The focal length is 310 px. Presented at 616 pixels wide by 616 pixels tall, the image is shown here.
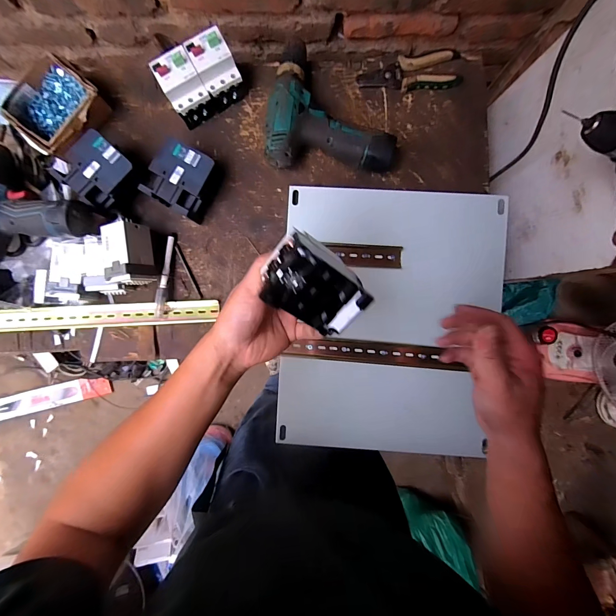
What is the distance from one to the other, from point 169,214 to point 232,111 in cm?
19.7

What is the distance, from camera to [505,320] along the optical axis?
0.994 feet

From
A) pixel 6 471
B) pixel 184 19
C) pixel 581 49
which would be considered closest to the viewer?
pixel 581 49

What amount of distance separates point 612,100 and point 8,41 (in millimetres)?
1051

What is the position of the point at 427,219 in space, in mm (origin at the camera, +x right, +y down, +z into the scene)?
(185, -136, 484)

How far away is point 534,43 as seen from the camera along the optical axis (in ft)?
2.277

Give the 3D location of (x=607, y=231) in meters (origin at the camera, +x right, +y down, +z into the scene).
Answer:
(0.388, -0.098, 0.406)

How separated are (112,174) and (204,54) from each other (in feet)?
0.702

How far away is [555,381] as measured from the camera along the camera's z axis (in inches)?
50.66

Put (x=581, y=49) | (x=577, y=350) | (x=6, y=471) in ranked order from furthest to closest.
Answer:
(x=6, y=471), (x=577, y=350), (x=581, y=49)

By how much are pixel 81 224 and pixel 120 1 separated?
44.8cm

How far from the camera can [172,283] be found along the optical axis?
0.515m

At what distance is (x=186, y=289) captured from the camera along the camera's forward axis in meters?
0.515

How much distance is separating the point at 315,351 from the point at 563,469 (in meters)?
1.496

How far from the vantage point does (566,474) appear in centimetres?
133.5

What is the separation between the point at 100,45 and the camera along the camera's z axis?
2.133 ft

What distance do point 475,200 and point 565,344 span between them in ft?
3.657

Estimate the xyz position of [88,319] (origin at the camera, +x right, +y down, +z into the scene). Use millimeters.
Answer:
(-357, 18, 510)

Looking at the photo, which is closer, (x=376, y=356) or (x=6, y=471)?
(x=376, y=356)

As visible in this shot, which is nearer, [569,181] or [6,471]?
[569,181]

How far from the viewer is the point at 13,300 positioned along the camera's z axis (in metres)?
0.508

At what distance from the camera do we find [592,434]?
1.279m

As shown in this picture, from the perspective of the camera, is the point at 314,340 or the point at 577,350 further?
the point at 577,350
